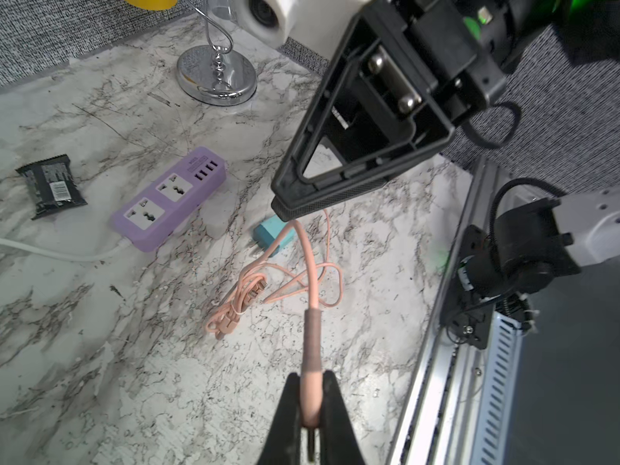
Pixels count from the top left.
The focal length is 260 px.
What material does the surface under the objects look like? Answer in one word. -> Marble
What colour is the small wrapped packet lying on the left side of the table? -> Black
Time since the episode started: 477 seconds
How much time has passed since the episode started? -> 477 seconds
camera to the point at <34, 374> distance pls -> 24.3 centimeters
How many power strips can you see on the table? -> There is one power strip.
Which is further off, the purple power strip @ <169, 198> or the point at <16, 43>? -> The point at <16, 43>
